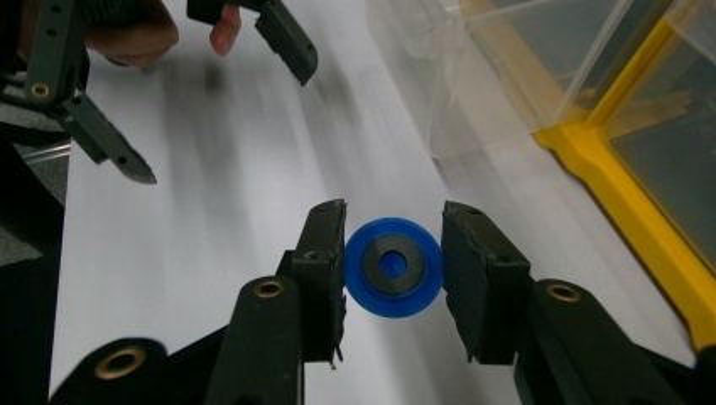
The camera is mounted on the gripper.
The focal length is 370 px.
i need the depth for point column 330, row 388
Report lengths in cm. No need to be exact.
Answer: 16 centimetres.
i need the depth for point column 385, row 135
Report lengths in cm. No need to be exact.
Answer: 23 centimetres.
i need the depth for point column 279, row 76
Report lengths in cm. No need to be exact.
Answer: 26 centimetres.
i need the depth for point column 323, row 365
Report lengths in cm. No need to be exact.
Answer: 17 centimetres.
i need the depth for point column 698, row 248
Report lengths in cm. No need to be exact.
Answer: 16 centimetres.
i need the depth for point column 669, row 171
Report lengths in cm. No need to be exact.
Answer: 16 centimetres.
